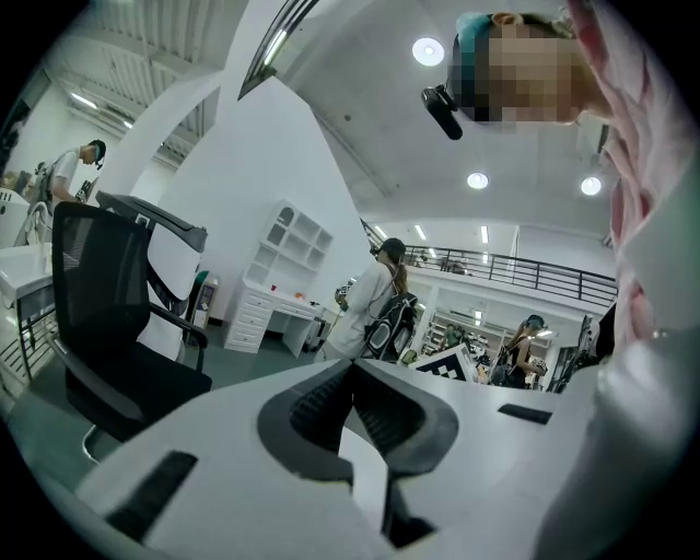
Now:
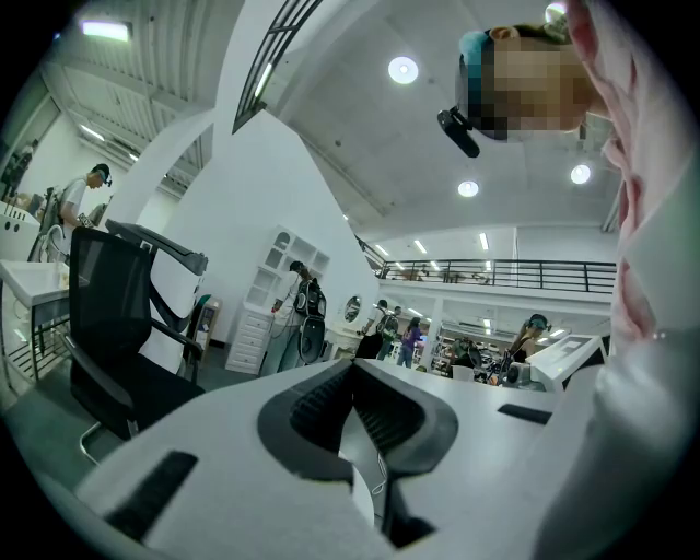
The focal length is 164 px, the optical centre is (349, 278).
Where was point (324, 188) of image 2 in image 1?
[332, 164]
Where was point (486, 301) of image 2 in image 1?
[480, 293]
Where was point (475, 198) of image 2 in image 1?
[483, 191]
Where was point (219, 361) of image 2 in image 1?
[217, 340]
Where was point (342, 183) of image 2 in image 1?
[348, 159]
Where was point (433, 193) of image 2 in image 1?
[441, 180]
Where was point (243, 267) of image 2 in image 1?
[243, 242]
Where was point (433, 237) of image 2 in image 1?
[435, 225]
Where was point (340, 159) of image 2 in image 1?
[348, 134]
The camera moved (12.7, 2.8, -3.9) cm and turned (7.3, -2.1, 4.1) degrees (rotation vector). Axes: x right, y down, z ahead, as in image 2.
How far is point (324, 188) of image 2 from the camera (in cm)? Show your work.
Match in image 1: (332, 164)
Lens distortion: too large to triangulate
Depth by eye ≈ 273.2 cm
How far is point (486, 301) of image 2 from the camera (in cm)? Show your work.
Match in image 1: (480, 293)
Lens distortion: too large to triangulate
Depth by eye ≈ 341.1 cm
